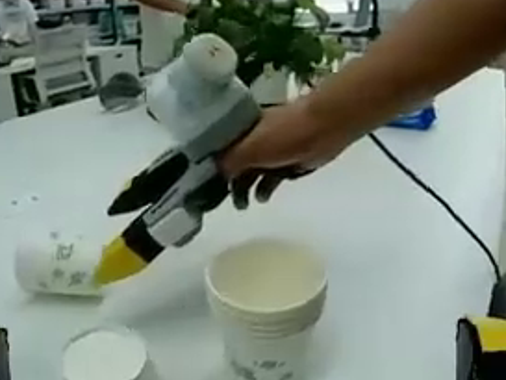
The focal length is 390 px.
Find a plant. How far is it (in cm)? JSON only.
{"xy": [264, 34], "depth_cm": 82.6}
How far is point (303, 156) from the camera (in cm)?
28.4
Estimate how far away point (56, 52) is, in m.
2.923
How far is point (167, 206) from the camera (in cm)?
28.5
